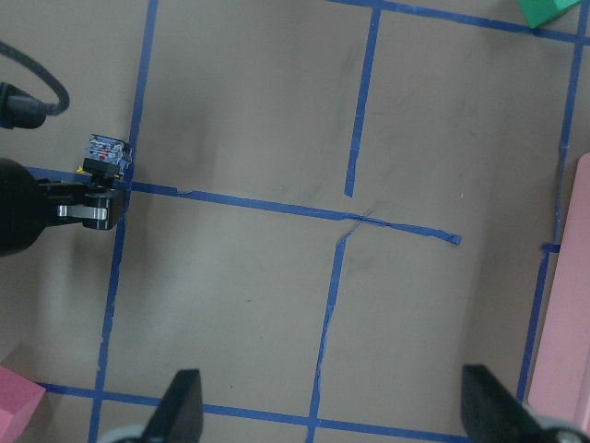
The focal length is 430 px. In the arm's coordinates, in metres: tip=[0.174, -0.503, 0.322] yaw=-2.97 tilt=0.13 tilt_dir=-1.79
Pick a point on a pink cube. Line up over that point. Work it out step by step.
Pink cube: at (21, 396)
Where the gripper would land: (296, 279)
Error right in the picture ≈ -0.291 m
Error up in the picture ≈ -0.112 m
Picture right, in the arm's axes = (cos(yaw), sin(yaw)) = (cos(-2.97), sin(-2.97)) = (-0.985, -0.171)
Picture up, in the arm's axes = (-sin(yaw), cos(yaw)) = (0.171, -0.985)
Move = error right × picture right + error up × picture up = -0.291 × (-0.985, -0.171) + (-0.112) × (0.171, -0.985) = (0.267, 0.160) m
Goal = tip + move = (0.174, -0.503) + (0.267, 0.160) = (0.441, -0.343) m
Length of the move = √(0.267² + 0.160²) = 0.311 m
Lined up before moving (within 0.02 m)? 0.311 ≥ 0.02, so no
